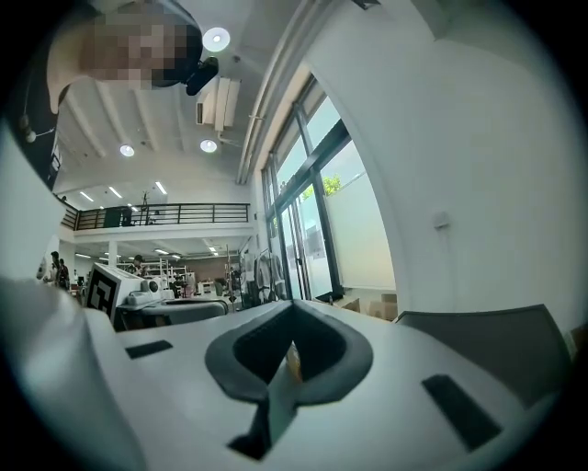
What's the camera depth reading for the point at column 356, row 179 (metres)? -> Approximately 1.5 m.
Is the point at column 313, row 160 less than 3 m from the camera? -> Yes
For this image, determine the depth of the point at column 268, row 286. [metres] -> Roughly 3.1 m from the viewpoint.
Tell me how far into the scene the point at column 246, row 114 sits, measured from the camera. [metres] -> Its depth is about 2.9 m.
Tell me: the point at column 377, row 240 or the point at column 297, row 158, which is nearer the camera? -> The nearer one is the point at column 377, row 240.
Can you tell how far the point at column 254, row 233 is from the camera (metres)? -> The point at column 254, row 233 sits about 4.6 m away.
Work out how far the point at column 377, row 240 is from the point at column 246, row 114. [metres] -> Somewhere around 4.2 m.
